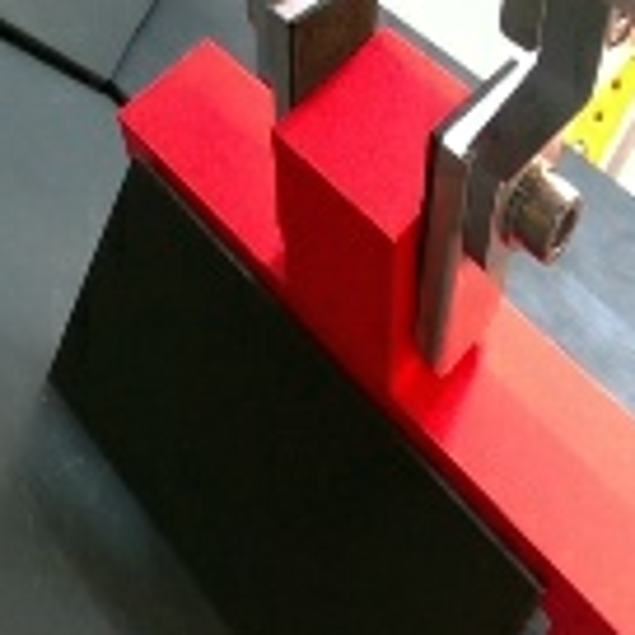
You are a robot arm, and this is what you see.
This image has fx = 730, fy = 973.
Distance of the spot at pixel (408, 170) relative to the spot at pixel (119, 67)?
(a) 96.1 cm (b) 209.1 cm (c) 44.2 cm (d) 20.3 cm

c

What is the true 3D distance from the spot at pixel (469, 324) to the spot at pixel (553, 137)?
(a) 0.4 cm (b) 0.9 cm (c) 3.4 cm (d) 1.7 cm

c

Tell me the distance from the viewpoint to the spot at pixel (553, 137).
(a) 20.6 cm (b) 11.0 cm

b

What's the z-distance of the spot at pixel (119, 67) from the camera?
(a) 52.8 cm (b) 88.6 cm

a

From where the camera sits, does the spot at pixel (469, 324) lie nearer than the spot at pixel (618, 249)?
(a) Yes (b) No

a

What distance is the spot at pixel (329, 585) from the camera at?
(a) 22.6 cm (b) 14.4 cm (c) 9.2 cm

b

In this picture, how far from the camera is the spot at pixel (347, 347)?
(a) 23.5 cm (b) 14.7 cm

b

